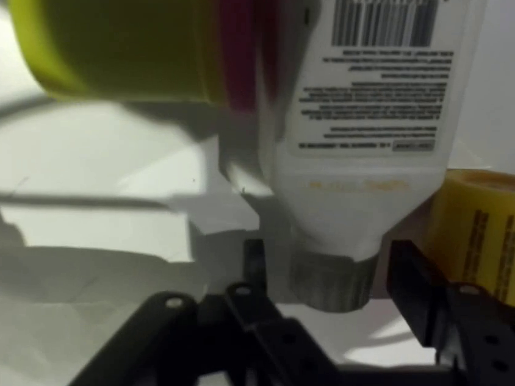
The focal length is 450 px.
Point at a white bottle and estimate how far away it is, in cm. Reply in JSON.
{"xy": [366, 49], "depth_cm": 10.3}
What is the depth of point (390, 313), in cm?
20.9
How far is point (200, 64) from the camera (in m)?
0.11
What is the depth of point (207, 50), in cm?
10.8
